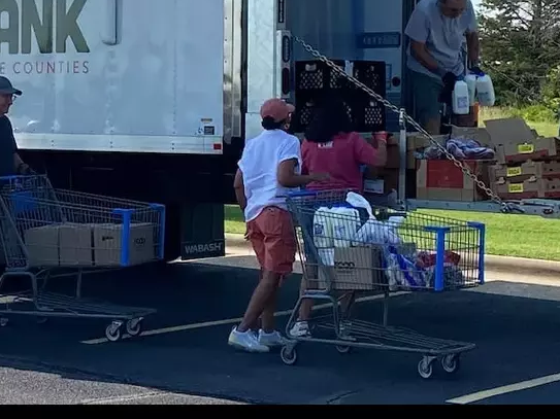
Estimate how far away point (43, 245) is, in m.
9.102
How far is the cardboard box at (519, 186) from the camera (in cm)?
854.7
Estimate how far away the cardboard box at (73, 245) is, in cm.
895.3
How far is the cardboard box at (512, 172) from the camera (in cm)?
853.9
